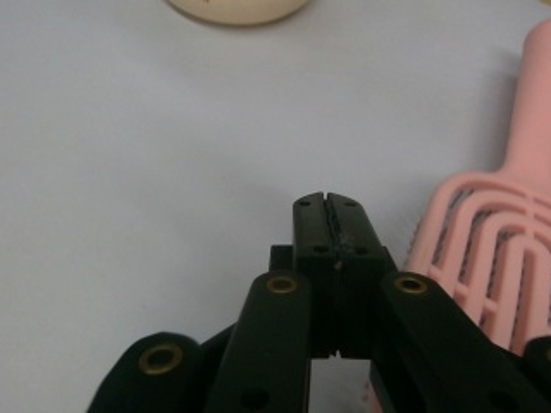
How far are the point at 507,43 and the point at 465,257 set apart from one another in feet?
0.580

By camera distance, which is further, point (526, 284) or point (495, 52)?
point (495, 52)

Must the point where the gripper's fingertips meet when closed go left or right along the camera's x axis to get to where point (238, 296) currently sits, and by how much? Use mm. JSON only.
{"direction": "left", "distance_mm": 26}

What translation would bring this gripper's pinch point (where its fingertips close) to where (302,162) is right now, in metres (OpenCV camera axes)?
(0.000, -0.026, 0.057)

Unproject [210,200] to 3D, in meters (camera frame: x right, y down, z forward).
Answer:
(-0.027, -0.003, 0.157)

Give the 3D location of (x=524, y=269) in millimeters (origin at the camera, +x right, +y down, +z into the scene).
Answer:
(81, 20, 118)

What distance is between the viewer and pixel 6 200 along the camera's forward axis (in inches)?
5.92

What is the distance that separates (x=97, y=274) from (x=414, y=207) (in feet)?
0.427

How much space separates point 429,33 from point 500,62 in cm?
4.5

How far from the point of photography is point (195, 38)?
0.672ft

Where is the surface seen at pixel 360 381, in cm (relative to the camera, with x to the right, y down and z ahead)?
(2.9, 5.9, 12.6)

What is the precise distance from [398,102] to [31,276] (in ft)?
0.591

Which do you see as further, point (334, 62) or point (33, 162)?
point (334, 62)

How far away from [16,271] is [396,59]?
0.207 meters

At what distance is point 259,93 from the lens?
18.8 cm

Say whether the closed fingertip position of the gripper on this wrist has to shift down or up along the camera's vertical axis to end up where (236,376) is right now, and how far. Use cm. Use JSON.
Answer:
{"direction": "down", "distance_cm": 1.6}

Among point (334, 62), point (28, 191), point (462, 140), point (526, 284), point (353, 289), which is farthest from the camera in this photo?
point (334, 62)

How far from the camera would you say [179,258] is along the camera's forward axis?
0.471 ft

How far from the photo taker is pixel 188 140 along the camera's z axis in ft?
0.561

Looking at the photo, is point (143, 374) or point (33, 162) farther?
point (33, 162)

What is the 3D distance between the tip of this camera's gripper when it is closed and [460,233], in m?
0.049

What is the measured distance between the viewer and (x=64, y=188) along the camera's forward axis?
0.507 feet

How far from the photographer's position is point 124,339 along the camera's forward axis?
0.421 feet

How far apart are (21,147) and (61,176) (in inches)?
0.97

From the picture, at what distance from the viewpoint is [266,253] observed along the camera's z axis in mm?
146

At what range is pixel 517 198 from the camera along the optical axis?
13.4 cm

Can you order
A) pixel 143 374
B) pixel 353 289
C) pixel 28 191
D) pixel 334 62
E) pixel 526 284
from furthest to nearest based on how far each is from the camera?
pixel 334 62 > pixel 28 191 > pixel 526 284 > pixel 353 289 > pixel 143 374
